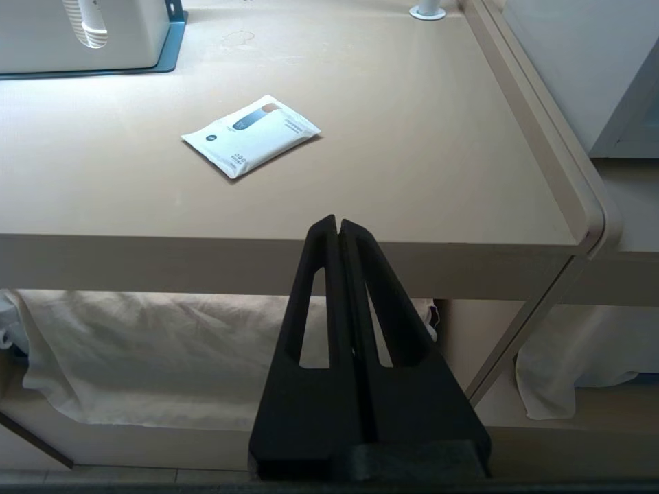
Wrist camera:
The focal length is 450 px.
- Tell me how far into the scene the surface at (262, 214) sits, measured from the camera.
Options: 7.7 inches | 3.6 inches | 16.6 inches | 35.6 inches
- 16.6 inches
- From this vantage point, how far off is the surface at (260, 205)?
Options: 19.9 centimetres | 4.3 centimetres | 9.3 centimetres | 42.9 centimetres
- 42.9 centimetres
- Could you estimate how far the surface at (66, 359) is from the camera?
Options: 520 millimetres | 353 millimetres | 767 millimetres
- 767 millimetres
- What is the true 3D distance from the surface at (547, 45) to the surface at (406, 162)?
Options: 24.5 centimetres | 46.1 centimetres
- 24.5 centimetres
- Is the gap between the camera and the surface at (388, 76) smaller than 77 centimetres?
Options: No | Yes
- Yes
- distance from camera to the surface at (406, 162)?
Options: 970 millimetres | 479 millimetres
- 479 millimetres
